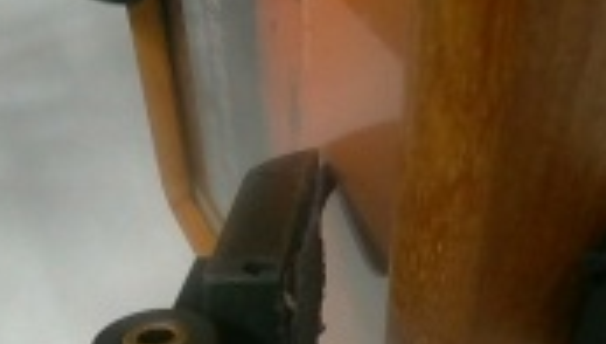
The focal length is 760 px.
distance from camera to pixel 541,307? Roughly is fine.

80 millimeters.

Please tell me the depth of pixel 103,212 as seen from the camera. Roughly is fine.

251 millimeters.

Depth to pixel 124,226, please. Roughly is fine.

245 millimeters.

Along the viewing direction, how far away is pixel 292,184? Roughly is fine.

93 millimeters.

How far is pixel 439,110 from where the picture was taken? Roughly is fine.

63 millimeters.

Is pixel 68,300 less than 100 millimeters out from the lens?

No.

What is the direct line distance between pixel 124,226 and pixel 439,110? Roughly is fine.

195 millimeters.

